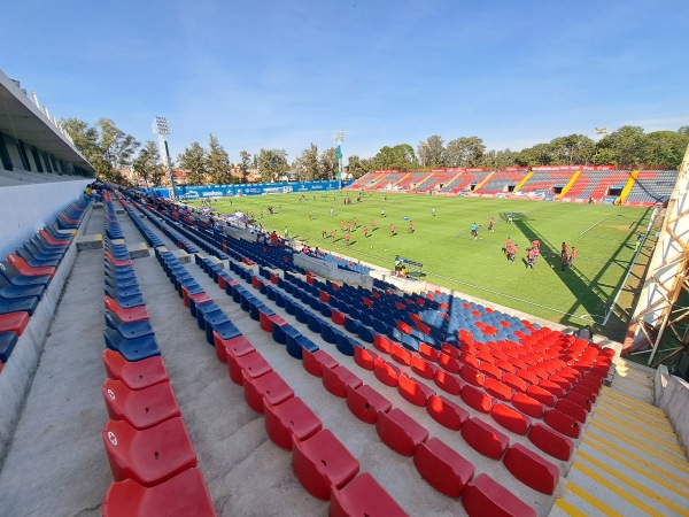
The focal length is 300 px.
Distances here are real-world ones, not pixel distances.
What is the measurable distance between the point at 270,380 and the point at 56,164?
38482 millimetres

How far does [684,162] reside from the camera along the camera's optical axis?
1042cm

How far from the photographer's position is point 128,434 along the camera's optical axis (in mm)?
3316

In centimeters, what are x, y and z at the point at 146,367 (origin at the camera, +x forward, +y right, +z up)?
(454, -303, -166)

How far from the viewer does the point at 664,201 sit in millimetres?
39781

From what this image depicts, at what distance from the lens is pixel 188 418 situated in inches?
172

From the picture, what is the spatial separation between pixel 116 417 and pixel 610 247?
31428 millimetres

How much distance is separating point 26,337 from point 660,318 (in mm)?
17372

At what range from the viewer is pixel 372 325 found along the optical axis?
9281 mm

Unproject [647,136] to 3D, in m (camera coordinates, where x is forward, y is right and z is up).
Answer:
(78.25, 79.86, 32.28)

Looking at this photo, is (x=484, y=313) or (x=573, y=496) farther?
(x=484, y=313)

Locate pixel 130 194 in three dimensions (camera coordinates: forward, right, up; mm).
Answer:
(46562, -33635, 10009)

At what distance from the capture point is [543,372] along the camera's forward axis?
24.8 feet

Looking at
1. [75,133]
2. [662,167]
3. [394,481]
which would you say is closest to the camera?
[394,481]

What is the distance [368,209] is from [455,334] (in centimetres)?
3624

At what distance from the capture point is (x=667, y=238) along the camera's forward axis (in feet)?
34.1

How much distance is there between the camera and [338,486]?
129 inches

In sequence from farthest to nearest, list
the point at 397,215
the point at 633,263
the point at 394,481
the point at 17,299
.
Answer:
the point at 397,215
the point at 633,263
the point at 17,299
the point at 394,481

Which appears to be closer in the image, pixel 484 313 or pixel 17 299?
pixel 17 299

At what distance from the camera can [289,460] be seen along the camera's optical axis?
148 inches

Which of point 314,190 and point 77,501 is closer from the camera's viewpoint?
point 77,501

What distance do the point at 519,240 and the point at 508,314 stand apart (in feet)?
50.1

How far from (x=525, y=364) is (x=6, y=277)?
482 inches
